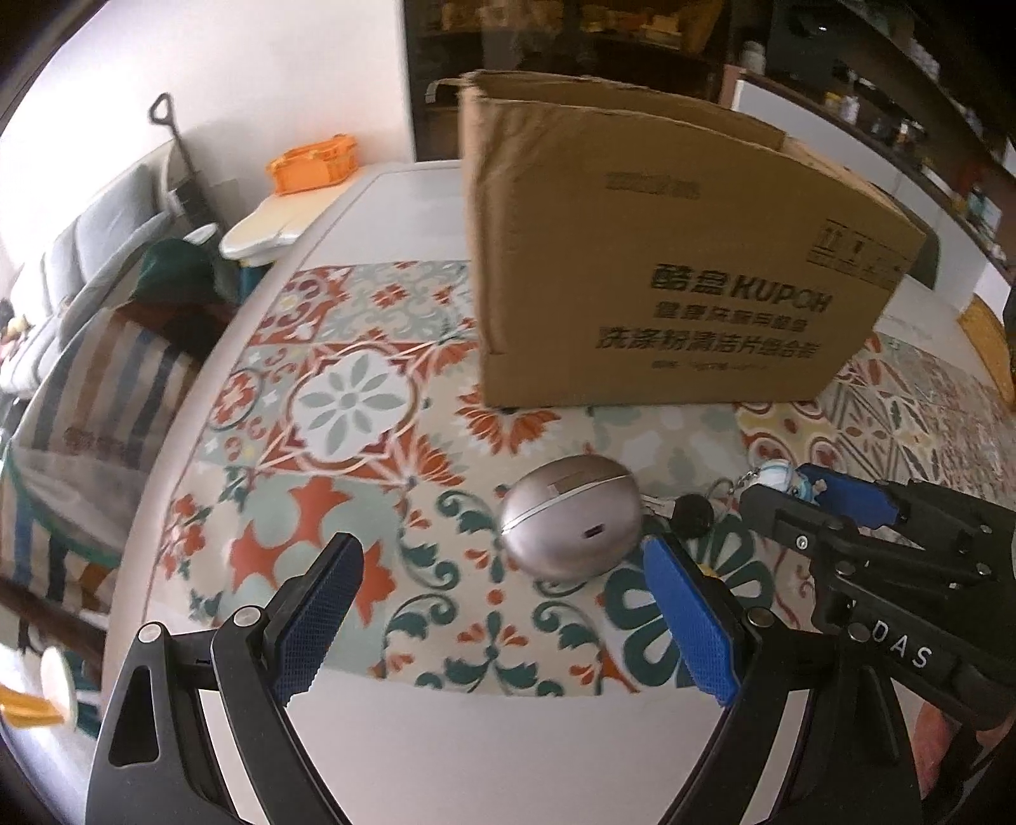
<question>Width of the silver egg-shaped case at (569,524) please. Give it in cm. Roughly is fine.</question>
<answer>Approximately 6 cm</answer>
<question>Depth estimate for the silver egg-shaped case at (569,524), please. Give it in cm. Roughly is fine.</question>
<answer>Approximately 14 cm</answer>
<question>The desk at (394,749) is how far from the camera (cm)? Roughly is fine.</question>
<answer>Approximately 11 cm</answer>
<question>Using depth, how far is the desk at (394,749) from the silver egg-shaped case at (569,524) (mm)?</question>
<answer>Approximately 120 mm</answer>
